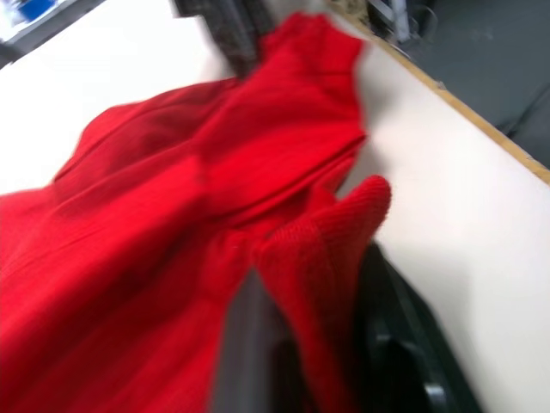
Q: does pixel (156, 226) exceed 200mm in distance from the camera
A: no
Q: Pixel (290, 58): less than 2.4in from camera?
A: no
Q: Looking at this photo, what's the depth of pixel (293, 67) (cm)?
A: 14.1
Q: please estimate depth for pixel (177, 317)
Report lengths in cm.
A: 9.6
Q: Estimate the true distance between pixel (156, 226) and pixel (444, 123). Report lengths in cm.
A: 11.4
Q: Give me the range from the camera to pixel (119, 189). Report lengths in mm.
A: 113
